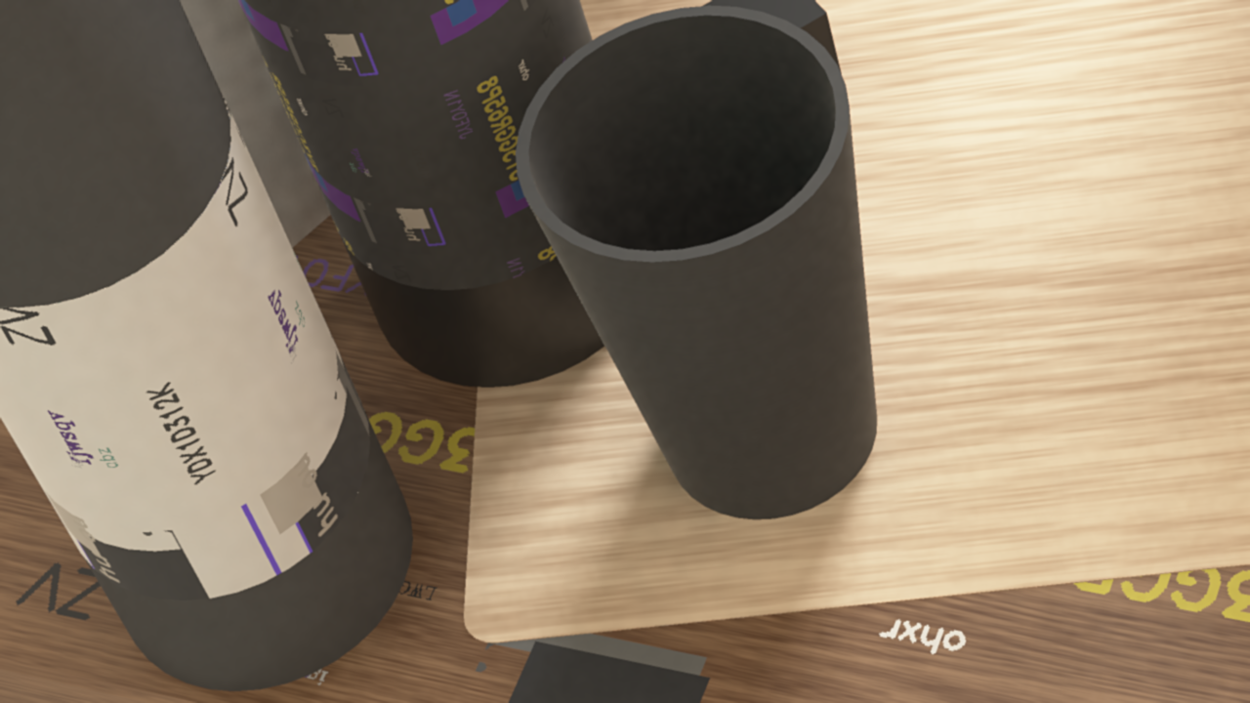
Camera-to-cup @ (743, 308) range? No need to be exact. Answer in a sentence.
The camera is separated from the cup @ (743, 308) by 74cm.
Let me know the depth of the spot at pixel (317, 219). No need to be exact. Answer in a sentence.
Looking through the camera, the spot at pixel (317, 219) is about 90cm away.
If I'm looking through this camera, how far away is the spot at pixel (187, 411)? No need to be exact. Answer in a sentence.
The distance between the lens and the spot at pixel (187, 411) is 73cm.
